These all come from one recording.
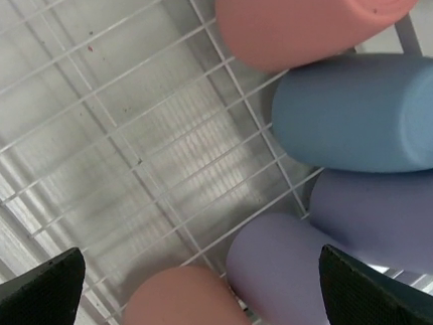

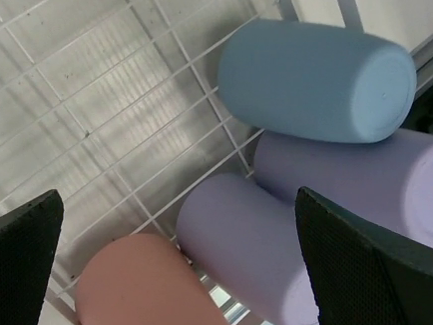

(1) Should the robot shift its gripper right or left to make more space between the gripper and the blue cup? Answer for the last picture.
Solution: Left
